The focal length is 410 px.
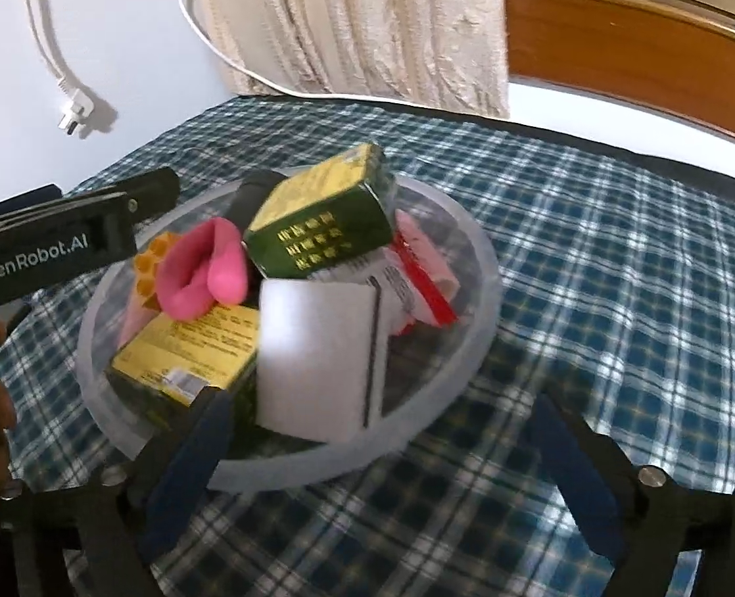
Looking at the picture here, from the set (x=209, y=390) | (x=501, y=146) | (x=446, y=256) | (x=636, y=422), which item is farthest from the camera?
(x=501, y=146)

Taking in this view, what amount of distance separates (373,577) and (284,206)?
160mm

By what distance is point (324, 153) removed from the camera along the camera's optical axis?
376mm

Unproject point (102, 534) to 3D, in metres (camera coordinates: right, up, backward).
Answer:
(-0.047, -0.042, -0.051)

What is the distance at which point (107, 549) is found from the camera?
0.157 ft

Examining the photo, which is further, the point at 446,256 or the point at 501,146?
the point at 501,146

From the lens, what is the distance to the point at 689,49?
0.765 feet

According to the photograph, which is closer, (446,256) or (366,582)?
(366,582)

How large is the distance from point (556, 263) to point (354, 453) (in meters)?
0.175

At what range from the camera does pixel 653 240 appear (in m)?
0.232

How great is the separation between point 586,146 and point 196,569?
45.2 cm

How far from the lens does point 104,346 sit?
0.597 feet

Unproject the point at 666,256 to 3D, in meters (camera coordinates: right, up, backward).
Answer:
(0.204, 0.026, -0.221)

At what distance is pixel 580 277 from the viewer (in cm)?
21.9

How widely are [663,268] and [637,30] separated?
0.246 meters

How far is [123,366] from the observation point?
148 millimetres

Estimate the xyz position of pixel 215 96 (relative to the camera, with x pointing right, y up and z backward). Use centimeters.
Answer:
(-24.6, 31.9, -55.6)

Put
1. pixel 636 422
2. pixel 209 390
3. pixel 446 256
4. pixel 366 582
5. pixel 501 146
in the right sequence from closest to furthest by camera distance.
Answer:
pixel 209 390 < pixel 366 582 < pixel 636 422 < pixel 446 256 < pixel 501 146

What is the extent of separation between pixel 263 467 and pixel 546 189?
284 millimetres

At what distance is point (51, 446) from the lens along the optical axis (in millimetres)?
164

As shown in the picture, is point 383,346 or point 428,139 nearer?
point 383,346

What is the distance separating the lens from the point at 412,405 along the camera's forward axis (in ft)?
0.445

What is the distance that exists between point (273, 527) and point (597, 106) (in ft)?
1.481
